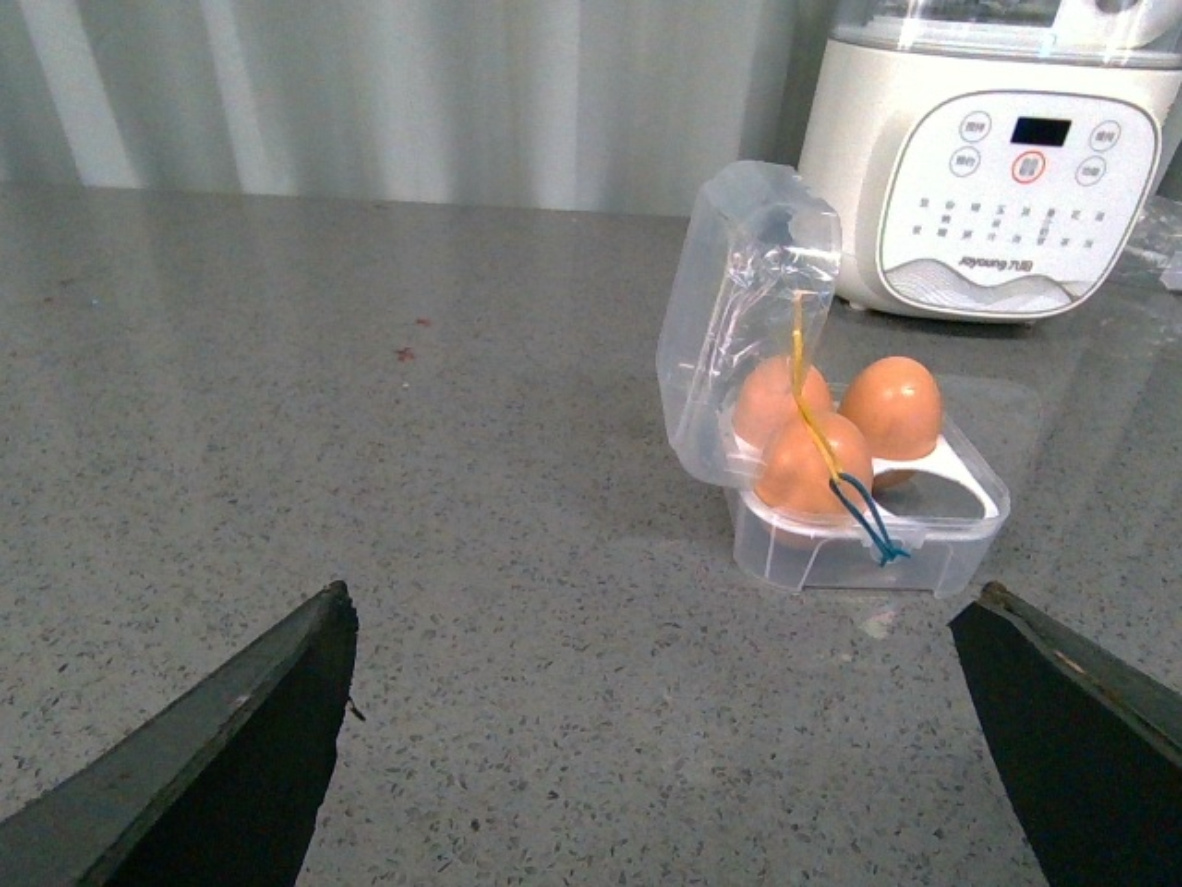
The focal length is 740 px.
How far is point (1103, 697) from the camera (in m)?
0.076
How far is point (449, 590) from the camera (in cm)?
26.8
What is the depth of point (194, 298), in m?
0.497
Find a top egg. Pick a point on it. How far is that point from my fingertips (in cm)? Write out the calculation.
Where the fingertips would meet: at (654, 610), depth ≈ 10.2 cm
Top egg: at (892, 401), depth ≈ 29.6 cm
Forward = object depth - fingertip depth = 29.6 - 10.2 = 19.4 cm
Right of the fingertips ≈ 11.3 cm
Down from the fingertips ≈ -4.3 cm
Total distance = √(forward² + right² + down²) = √(19.4² + 11.3² + (-4.3)²) = 22.9 cm
